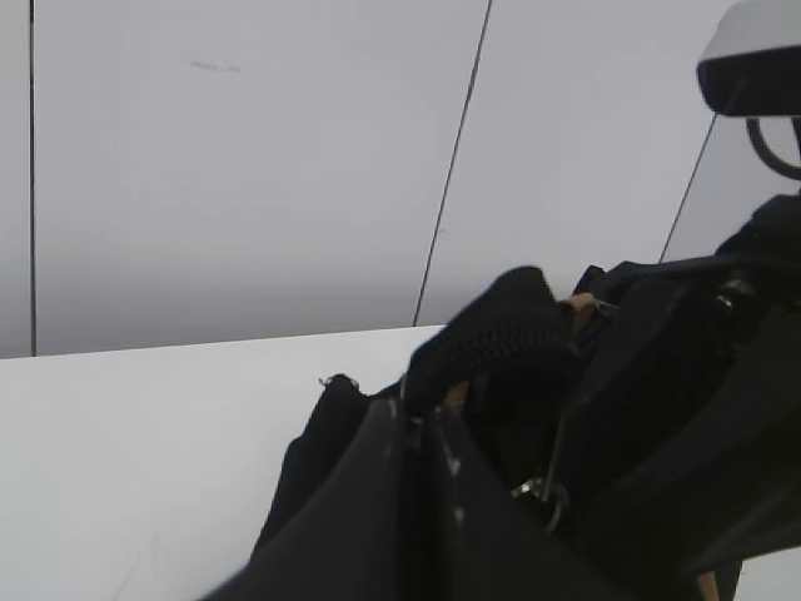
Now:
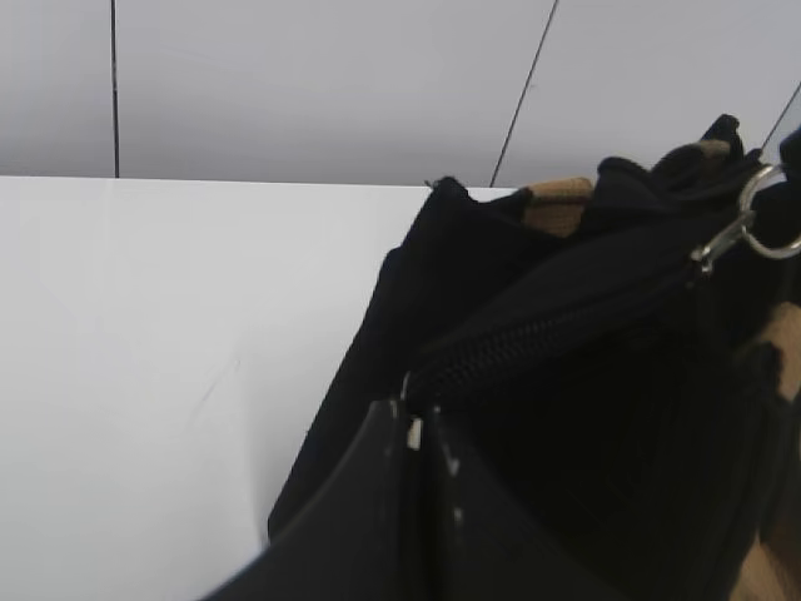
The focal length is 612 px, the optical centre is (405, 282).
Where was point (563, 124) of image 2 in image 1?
[474, 261]
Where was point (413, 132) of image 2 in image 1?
[334, 280]
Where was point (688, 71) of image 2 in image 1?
[578, 208]
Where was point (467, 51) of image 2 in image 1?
[378, 206]
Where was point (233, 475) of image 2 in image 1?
out of view
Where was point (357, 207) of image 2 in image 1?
[281, 360]
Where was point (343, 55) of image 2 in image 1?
[262, 218]
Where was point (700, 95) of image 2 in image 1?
[592, 227]
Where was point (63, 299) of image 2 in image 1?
out of view
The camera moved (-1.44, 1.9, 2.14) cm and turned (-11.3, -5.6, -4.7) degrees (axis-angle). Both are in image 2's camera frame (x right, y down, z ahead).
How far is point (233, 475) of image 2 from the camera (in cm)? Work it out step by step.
In image 1: out of view, so can't triangulate
Depth ≈ 30.4 cm
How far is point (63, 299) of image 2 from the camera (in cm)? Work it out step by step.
In image 1: out of view, so can't triangulate
Depth ≈ 37.0 cm
